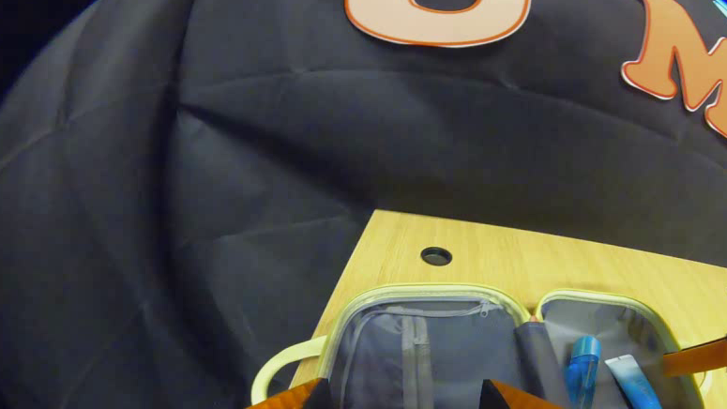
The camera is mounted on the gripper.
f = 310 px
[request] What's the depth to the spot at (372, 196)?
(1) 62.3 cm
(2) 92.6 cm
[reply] 1
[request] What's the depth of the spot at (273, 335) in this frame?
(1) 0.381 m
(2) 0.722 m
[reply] 2
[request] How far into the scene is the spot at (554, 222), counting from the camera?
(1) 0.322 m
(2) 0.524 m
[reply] 2
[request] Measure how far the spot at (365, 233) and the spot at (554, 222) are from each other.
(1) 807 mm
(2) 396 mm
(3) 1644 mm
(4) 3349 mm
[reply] 2
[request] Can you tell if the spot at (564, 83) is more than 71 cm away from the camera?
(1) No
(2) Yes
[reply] 1
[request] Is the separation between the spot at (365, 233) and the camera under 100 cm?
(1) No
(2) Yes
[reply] 2
